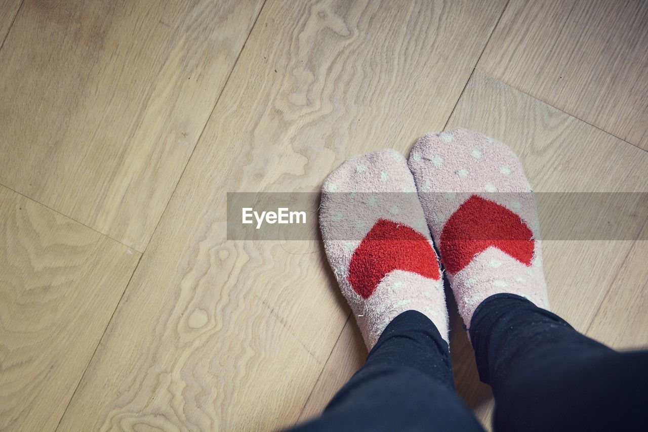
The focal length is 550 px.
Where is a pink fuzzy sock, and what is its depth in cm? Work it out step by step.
Position in the image: (379, 243)
Edge pixels: (356, 157), (446, 340)
Size in the image = sqrt((446 - 356)^2 + (340 - 157)^2) = 204 px
Actual size ≈ 19.1 cm
Distance = focal length * actual size / size in the image = 550 * 19.1 / 204 = 51.5 cm
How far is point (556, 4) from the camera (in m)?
0.513
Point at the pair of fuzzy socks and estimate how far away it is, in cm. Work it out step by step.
Position in the image: (442, 208)
Edge pixels: (325, 245), (535, 214)
Size in the image = sqrt((535 - 325)^2 + (245 - 214)^2) = 212 px
Actual size ≈ 19.9 cm
Distance = focal length * actual size / size in the image = 550 * 19.9 / 212 = 51.6 cm
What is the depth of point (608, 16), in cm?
51.2
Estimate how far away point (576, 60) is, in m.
0.516
